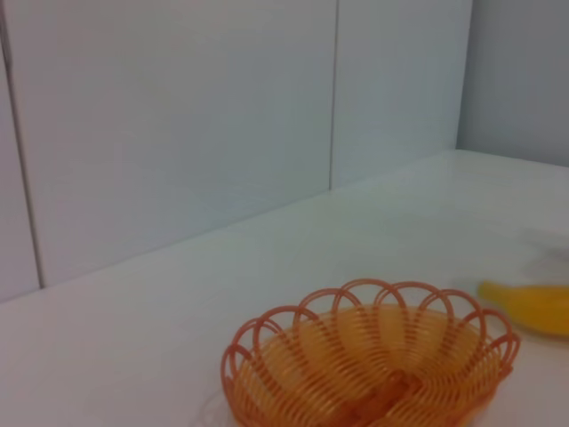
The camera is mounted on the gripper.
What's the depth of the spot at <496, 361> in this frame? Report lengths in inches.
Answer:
13.1 in
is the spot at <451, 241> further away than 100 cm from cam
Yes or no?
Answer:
no
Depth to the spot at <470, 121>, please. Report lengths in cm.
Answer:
93.1 cm
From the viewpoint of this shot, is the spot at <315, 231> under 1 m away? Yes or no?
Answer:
yes
